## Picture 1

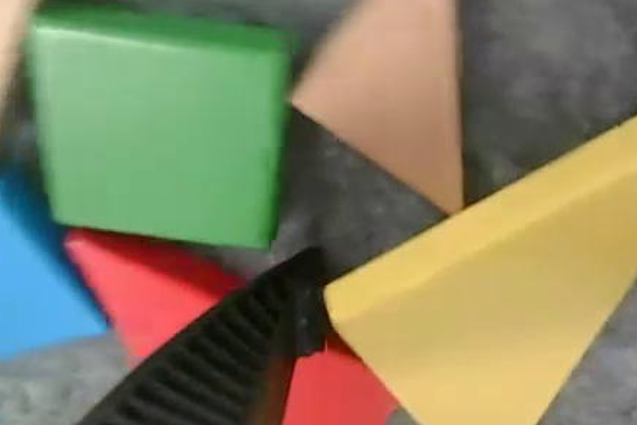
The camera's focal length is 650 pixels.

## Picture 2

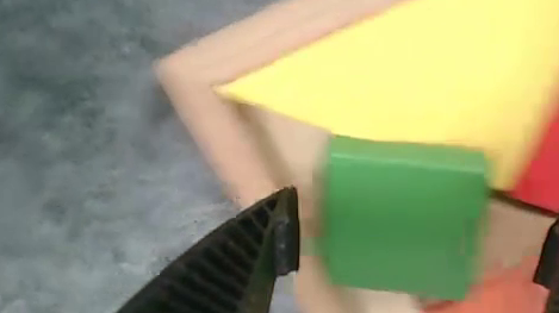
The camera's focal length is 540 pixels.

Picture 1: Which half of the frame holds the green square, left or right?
left
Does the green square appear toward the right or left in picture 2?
right
